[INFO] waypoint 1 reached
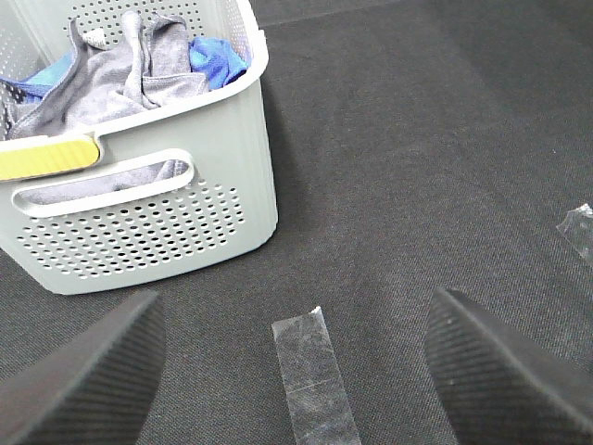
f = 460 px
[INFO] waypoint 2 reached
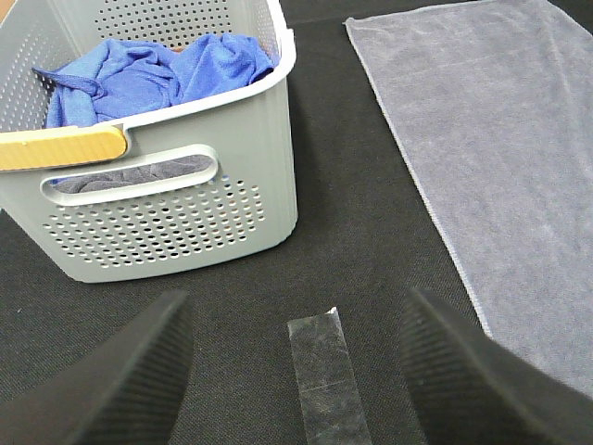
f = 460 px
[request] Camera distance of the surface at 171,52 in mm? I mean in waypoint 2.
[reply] 557 millimeters
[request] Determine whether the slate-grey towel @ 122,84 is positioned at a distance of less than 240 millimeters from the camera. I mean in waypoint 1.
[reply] no
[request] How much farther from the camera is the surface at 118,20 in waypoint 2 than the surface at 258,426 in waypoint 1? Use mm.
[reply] 257 millimeters
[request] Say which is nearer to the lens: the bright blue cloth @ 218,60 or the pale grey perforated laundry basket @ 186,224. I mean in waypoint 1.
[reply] the pale grey perforated laundry basket
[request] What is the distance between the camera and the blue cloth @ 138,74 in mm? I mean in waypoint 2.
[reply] 512 millimeters
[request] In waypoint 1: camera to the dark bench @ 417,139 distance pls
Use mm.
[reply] 510 millimeters
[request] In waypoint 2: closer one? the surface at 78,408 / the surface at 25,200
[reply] the surface at 78,408
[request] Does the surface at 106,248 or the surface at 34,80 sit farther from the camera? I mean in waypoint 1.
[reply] the surface at 34,80
